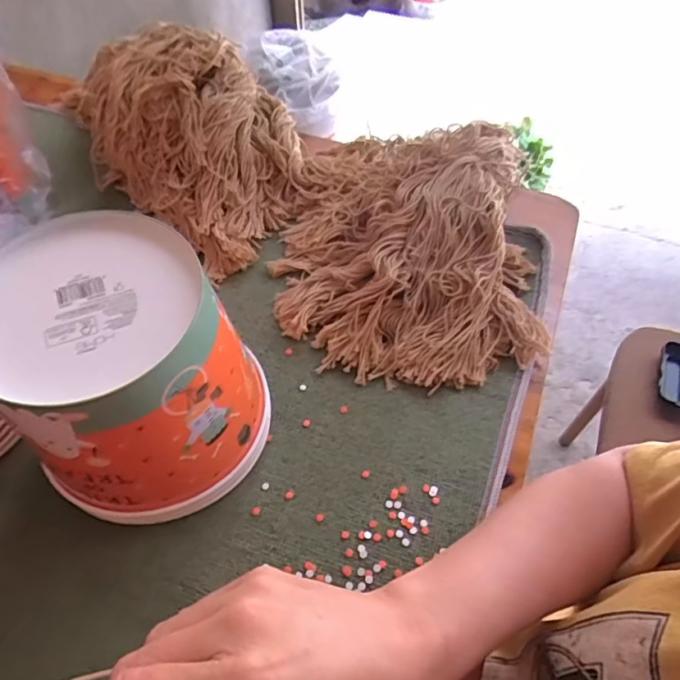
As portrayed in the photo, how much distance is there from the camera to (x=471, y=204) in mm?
443

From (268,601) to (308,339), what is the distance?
0.27 metres

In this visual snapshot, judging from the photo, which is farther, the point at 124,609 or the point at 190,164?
the point at 190,164

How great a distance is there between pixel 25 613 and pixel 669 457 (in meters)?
0.42

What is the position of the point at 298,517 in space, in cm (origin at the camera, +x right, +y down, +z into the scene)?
(-3.0, 12.8, 36.7)

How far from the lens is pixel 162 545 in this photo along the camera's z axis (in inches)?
14.31

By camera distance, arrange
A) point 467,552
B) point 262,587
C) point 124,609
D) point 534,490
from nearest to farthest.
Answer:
point 262,587, point 467,552, point 534,490, point 124,609

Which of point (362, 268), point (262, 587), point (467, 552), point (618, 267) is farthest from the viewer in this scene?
point (618, 267)

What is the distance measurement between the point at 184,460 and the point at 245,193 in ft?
0.94

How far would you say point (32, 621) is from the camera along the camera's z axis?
342mm

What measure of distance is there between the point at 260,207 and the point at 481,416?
0.959 feet

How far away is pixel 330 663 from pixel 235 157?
17.61 inches

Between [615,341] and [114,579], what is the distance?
128.3cm

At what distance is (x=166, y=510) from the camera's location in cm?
35.6

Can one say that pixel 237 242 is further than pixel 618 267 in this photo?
No

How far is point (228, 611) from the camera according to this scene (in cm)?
19.2

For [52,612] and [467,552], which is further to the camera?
[52,612]

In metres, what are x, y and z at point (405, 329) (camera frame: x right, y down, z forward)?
(0.055, -0.008, 0.433)

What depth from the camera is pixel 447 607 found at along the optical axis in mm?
225

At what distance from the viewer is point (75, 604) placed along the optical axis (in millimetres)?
349

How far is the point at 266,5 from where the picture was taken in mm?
1571

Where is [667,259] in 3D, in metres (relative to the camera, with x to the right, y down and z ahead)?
(0.908, -0.220, 1.453)

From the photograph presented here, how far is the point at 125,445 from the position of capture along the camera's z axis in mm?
287
